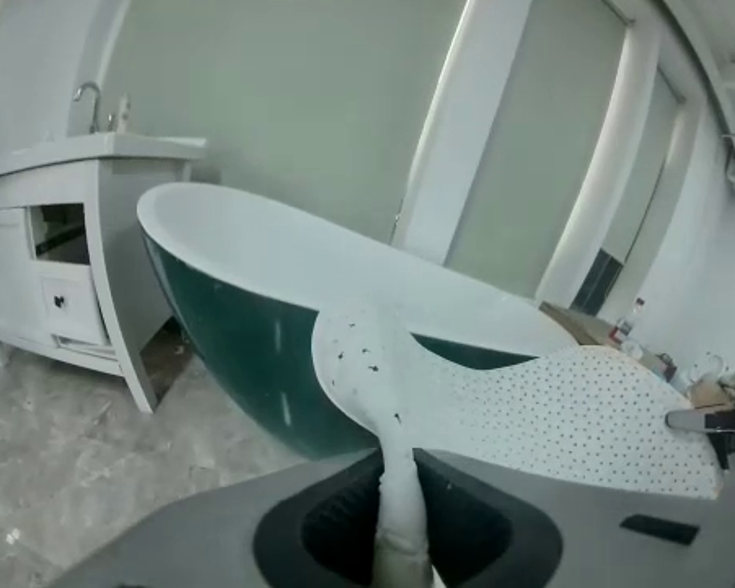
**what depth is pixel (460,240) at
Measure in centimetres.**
121.2

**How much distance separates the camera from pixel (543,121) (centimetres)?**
96.8

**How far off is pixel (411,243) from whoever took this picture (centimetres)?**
101.9

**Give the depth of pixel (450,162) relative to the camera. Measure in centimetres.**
90.5

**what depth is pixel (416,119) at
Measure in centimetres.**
93.4

